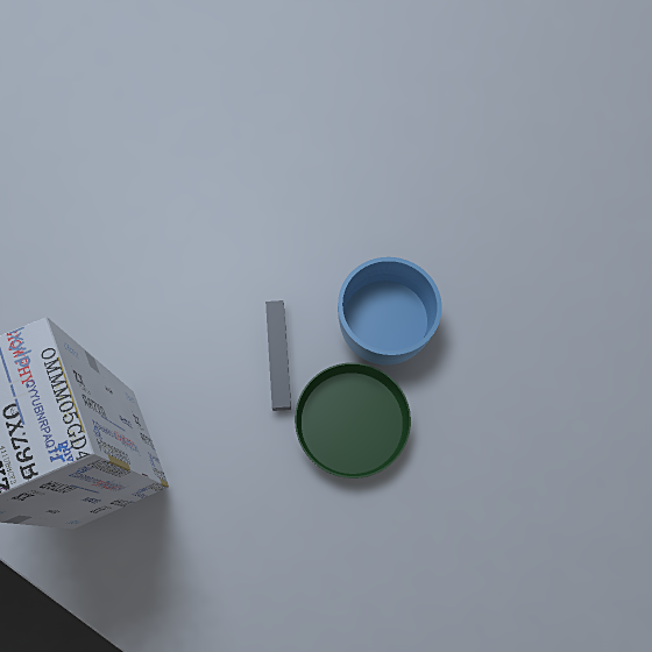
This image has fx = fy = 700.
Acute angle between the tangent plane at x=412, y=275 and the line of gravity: 3°
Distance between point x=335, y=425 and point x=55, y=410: 265 millimetres
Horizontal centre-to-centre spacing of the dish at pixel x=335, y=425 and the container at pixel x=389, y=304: 99 millimetres
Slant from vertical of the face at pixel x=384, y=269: 3°
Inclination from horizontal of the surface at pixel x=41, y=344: 0°
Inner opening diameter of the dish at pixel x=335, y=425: 96 millimetres
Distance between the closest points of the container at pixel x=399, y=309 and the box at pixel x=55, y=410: 187 millimetres
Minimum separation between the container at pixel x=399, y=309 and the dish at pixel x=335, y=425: 6 millimetres
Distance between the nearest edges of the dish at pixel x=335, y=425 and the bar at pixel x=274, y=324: 5 millimetres
